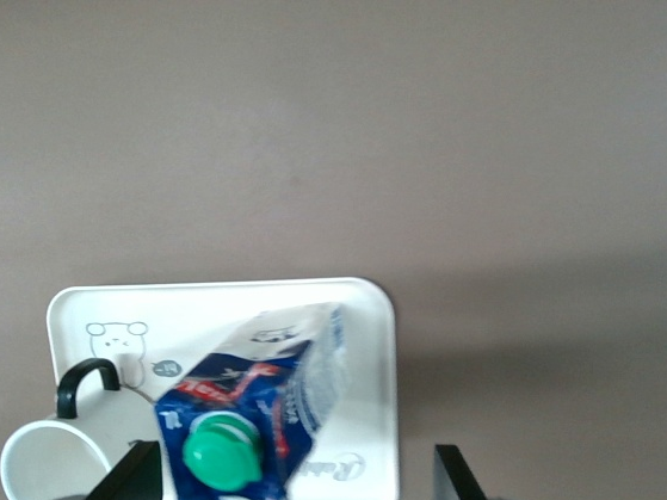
Swiping on a touchscreen showing this image from the milk at (x=251, y=418) straight over to the cup at (x=53, y=467), would the swipe go right or left?
=> Left.
If you sort the cup at (x=53, y=467) and the milk at (x=251, y=418) by x ascending, which is at index 0, the cup at (x=53, y=467) or the milk at (x=251, y=418)?
=> The cup.
